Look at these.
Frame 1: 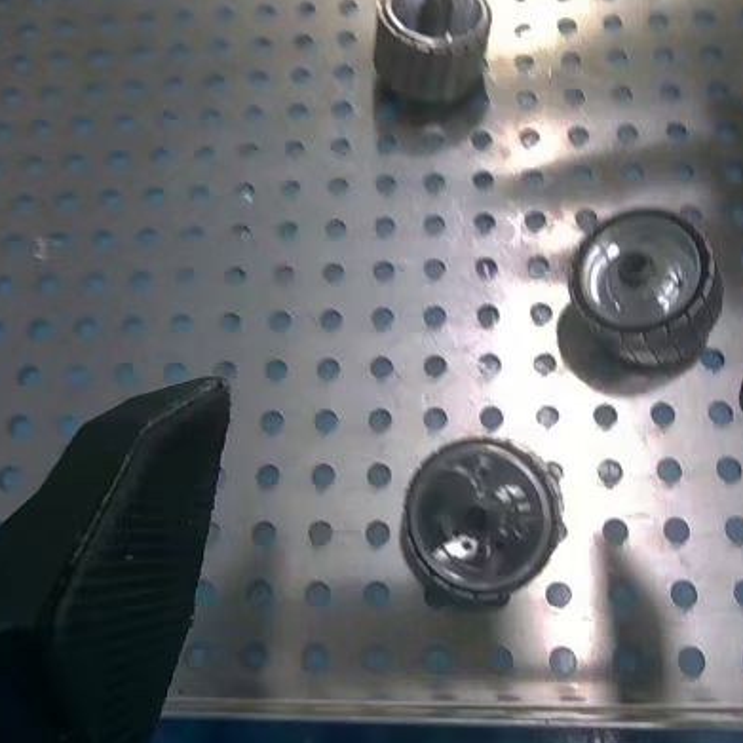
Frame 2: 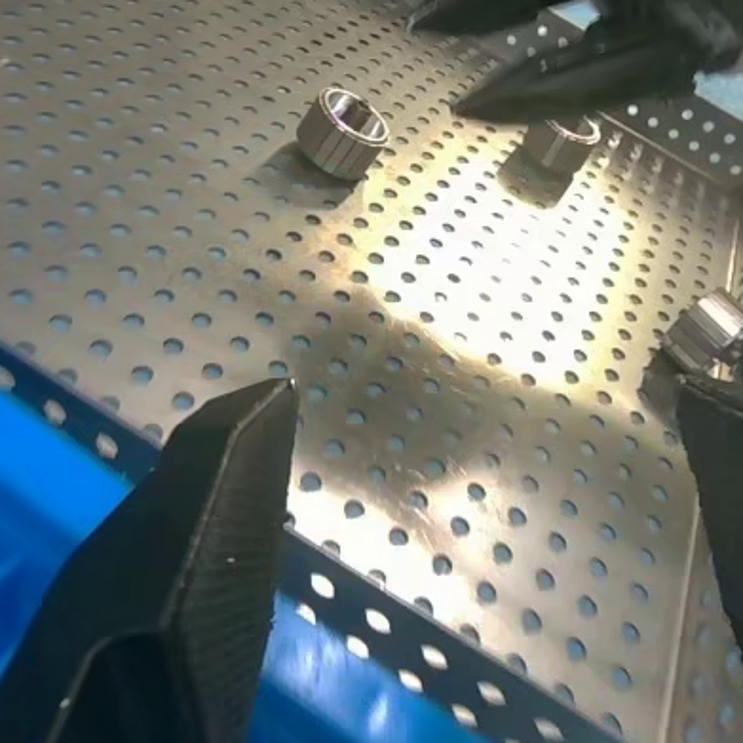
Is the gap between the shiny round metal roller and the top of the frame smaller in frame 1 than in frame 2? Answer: No
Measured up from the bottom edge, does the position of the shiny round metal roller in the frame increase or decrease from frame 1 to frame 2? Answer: Increase
